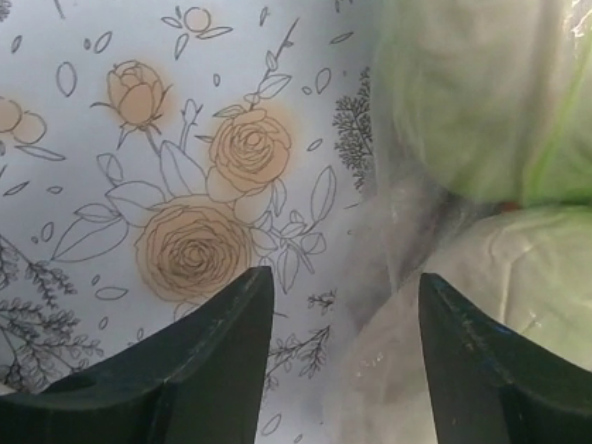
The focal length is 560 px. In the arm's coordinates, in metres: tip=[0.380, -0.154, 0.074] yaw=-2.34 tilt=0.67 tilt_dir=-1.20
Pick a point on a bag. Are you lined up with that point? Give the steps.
Bag: pixel (591, 101)
Going straight down, the gripper lands at: (297, 225)
Offset right in the image ≈ 0.043 m
Offset up in the image ≈ 0.050 m
Image right, in the arm's axes = (cos(yaw), sin(yaw)) = (cos(-2.34), sin(-2.34)) = (-0.696, -0.718)
Image up, in the arm's axes = (-sin(yaw), cos(yaw)) = (0.718, -0.696)
Move = offset right × image right + offset up × image up = 0.043 × (-0.696, -0.718) + 0.050 × (0.718, -0.696) = (0.006, -0.066) m
Goal = tip + move = (0.380, -0.154) + (0.006, -0.066) = (0.386, -0.220) m
Length of the move = √(0.006² + (-0.066)²) = 0.066 m
Lined up (within 0.02 m)? 0.066 ≥ 0.02, so no
